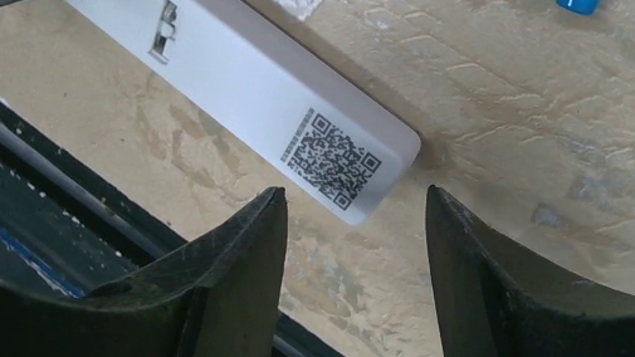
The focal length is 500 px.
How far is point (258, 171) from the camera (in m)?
0.20
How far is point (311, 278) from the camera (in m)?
0.22
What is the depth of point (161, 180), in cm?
23.4
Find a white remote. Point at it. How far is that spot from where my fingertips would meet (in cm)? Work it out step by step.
Where the fingertips would meet: pixel (354, 198), depth ≈ 14.9 cm
White remote: pixel (283, 102), depth ≈ 15.7 cm
Forward = object depth - fingertip depth = 15.7 - 14.9 = 0.8 cm
Right of the fingertips ≈ -2.3 cm
Down from the fingertips ≈ -2.9 cm
Distance = √(forward² + right² + down²) = √(0.8² + (-2.3)² + (-2.9)²) = 3.8 cm
